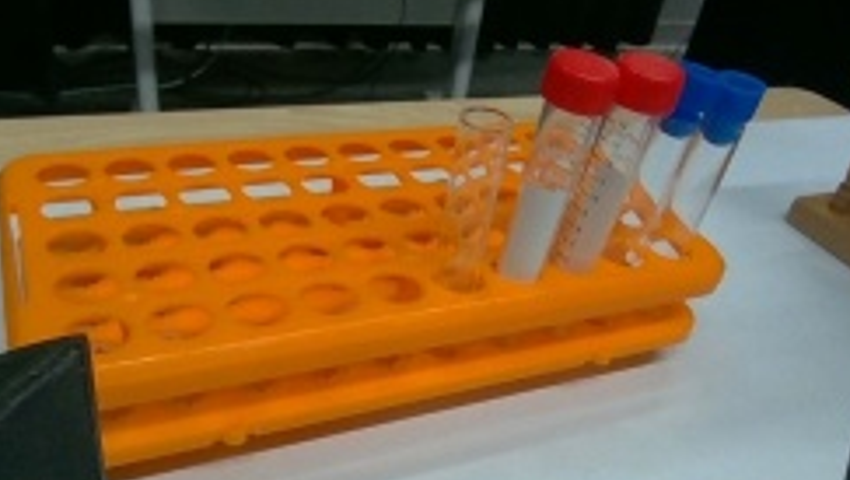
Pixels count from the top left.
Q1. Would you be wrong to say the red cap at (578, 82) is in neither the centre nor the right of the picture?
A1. yes

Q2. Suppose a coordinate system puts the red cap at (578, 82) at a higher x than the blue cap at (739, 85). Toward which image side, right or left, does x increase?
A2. left

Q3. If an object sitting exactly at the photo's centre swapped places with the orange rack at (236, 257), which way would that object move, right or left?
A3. left

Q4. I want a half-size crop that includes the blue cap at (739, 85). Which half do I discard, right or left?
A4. left

